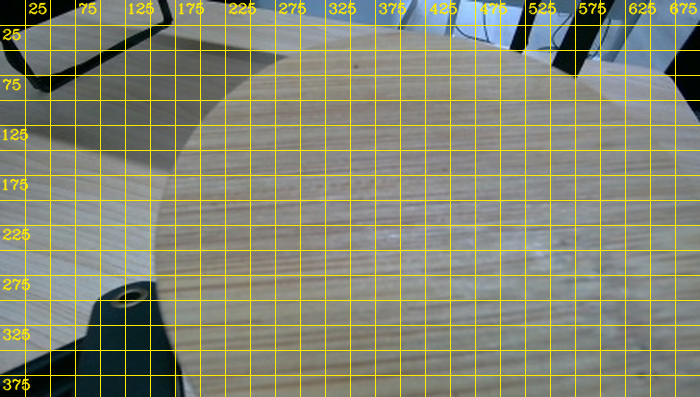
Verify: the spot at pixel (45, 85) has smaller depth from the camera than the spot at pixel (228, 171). no
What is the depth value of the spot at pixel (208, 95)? 33.7cm
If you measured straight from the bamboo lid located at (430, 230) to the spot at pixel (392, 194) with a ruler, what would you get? 0.9cm
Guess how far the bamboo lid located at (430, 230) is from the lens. 5.9cm
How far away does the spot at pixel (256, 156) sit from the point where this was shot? 6.5cm
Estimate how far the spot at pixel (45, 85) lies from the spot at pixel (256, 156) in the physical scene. 39.5cm
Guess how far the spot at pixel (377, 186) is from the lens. 6.3cm
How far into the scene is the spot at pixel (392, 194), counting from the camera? 6.2cm
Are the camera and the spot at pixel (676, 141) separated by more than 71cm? no
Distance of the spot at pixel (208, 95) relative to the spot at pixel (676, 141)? 41.4cm
